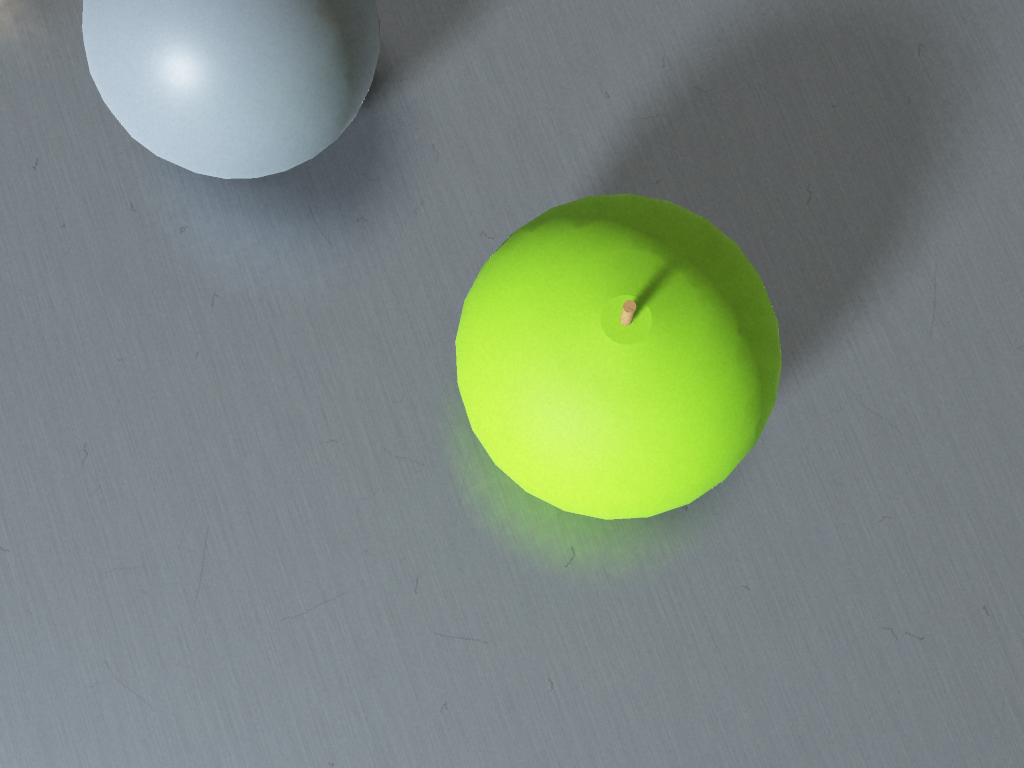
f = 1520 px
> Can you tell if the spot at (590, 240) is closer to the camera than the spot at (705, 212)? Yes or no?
Yes.
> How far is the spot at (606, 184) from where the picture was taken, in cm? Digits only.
37.3
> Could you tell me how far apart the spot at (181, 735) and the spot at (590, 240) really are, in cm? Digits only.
14.8
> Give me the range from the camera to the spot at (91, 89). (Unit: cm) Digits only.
38.0
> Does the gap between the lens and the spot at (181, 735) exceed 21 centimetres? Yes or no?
Yes.
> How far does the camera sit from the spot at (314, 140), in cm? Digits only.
34.0
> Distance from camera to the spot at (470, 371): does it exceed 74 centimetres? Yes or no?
No.
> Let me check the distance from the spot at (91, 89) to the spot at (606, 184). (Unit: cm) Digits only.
13.1
